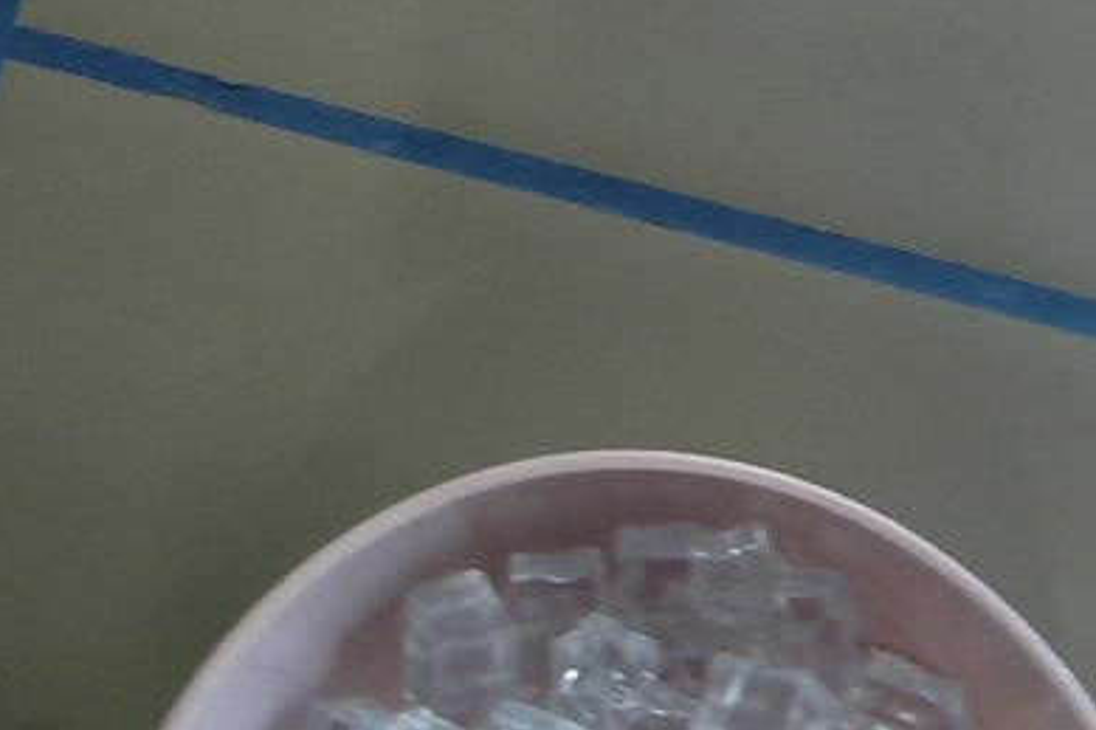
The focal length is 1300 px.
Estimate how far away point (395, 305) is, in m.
0.339
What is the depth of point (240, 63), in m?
0.346
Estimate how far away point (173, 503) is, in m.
0.334
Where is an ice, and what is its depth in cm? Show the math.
Location: (457, 624)
Opposite edges: (460, 573), (460, 722)
Size in pixels = 722 - 573 = 149 px
True size ≈ 3.1 cm
Depth = focal length * true size / size in pixels = 1300 * 3.1 / 149 = 27.0 cm
